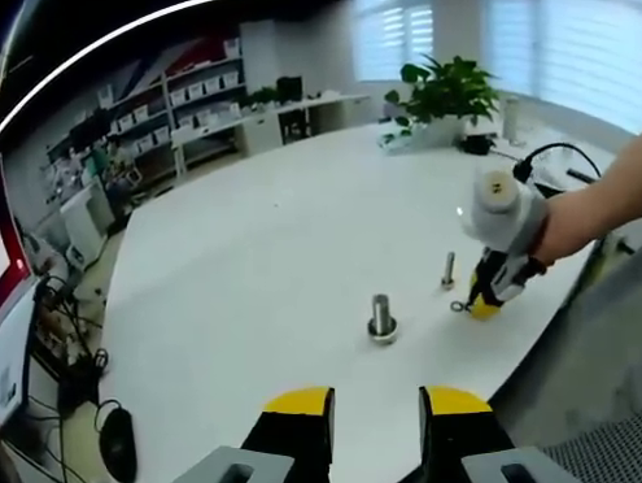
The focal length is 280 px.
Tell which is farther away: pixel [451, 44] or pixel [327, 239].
Pixel [451, 44]

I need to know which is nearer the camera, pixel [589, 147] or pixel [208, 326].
Pixel [208, 326]

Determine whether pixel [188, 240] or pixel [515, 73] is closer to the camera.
Pixel [188, 240]

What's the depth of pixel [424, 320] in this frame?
32.4cm

